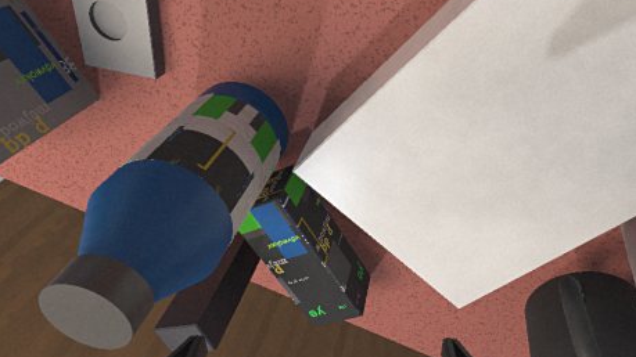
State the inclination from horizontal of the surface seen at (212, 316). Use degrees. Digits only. 90
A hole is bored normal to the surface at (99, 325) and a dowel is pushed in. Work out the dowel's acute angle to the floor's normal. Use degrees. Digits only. 0
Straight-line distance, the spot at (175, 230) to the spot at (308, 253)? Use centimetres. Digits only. 10
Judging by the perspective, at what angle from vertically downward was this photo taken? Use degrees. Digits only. 37
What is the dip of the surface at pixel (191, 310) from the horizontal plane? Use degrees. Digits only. 90
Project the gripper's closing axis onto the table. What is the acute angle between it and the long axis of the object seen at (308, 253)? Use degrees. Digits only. 62
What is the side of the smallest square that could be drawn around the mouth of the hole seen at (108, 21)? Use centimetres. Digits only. 2
